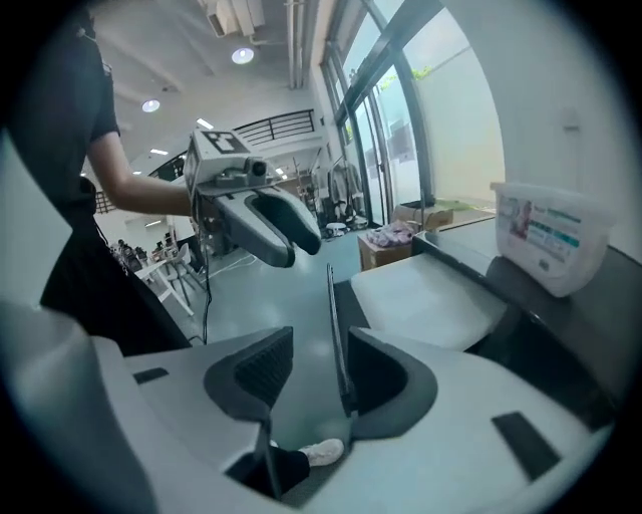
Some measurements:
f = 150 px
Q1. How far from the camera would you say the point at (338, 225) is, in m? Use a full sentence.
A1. Relative to the camera, the point at (338, 225) sits at a depth of 2.978 metres.

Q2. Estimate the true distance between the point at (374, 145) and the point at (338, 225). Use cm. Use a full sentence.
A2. The segment joining the point at (374, 145) and the point at (338, 225) has a length of 157.9 centimetres.

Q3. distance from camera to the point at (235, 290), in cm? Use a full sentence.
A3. The distance between the lens and the point at (235, 290) is 179.1 centimetres.

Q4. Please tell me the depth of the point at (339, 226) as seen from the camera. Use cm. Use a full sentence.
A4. In this image, the depth of the point at (339, 226) is roughly 296.0 centimetres.

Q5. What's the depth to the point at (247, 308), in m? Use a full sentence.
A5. Relative to the camera, the point at (247, 308) sits at a depth of 1.457 metres.

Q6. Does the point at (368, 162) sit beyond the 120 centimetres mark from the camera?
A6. yes

